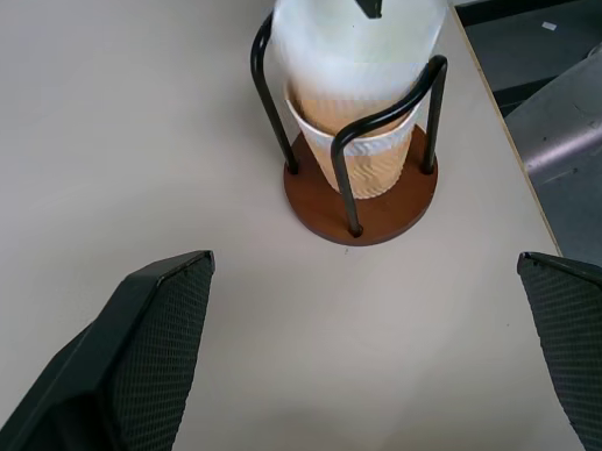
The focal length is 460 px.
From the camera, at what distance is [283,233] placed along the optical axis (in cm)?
30.9

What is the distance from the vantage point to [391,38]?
0.184 metres

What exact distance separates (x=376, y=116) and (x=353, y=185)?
86 millimetres

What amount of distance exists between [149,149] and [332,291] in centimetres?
17.5

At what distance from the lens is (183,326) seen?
0.279 ft

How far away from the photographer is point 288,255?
0.995 ft

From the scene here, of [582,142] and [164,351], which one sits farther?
[582,142]

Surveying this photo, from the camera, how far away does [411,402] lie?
0.262 m

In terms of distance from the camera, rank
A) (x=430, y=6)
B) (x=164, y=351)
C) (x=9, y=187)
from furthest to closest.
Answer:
(x=9, y=187) > (x=430, y=6) > (x=164, y=351)

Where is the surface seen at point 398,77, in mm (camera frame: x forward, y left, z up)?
(186, -40, 61)

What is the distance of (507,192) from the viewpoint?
29.6 cm

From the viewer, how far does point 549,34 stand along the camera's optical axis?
106.5 centimetres

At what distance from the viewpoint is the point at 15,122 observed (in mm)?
377

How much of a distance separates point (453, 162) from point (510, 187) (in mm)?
41

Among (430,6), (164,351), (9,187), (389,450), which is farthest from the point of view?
(9,187)

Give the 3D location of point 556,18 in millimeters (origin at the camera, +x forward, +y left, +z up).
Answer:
(1075, -614, 502)

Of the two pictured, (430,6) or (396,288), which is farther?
(396,288)

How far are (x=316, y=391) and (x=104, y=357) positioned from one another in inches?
8.96

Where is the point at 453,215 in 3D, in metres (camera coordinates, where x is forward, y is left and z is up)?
(0.295, -0.100, 0.006)

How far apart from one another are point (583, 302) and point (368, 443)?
21.2 centimetres

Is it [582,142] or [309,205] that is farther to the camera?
[582,142]

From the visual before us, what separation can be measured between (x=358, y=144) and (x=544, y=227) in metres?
0.151

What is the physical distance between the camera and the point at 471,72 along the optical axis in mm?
329
